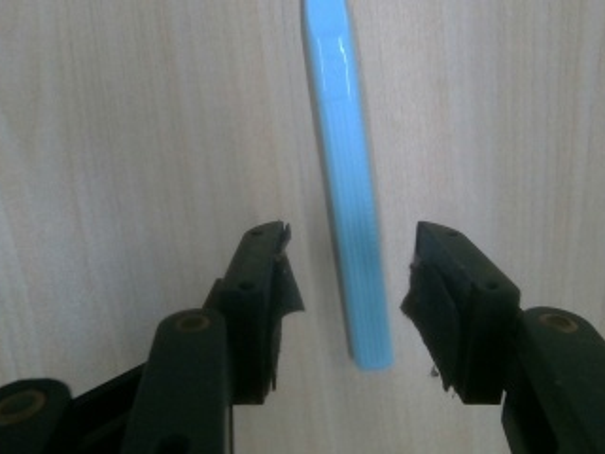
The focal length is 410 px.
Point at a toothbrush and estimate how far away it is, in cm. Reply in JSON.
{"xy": [335, 76], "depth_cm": 12.3}
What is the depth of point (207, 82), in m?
0.125
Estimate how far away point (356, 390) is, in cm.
14.9
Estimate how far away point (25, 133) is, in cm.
12.4
